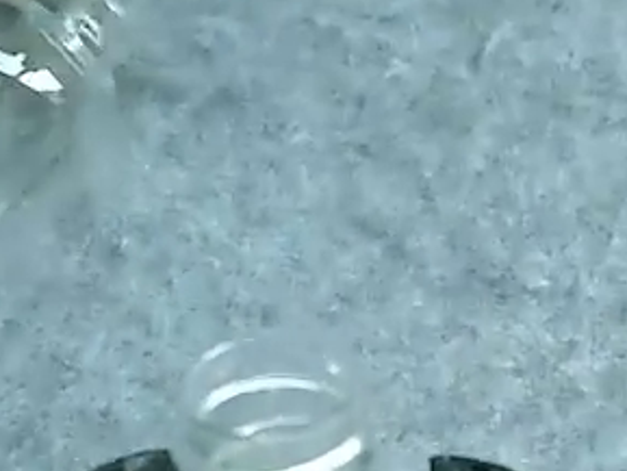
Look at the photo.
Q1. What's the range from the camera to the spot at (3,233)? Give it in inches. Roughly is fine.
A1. Looks like 8 in.

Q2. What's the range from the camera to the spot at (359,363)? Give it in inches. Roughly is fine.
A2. Looks like 8 in.

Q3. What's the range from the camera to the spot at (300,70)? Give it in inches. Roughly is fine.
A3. Looks like 8 in.

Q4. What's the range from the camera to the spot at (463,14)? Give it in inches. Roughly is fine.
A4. Looks like 9 in.

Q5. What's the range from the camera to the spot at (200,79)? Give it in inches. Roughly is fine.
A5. Looks like 8 in.

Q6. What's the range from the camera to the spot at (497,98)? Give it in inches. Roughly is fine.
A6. Looks like 9 in.

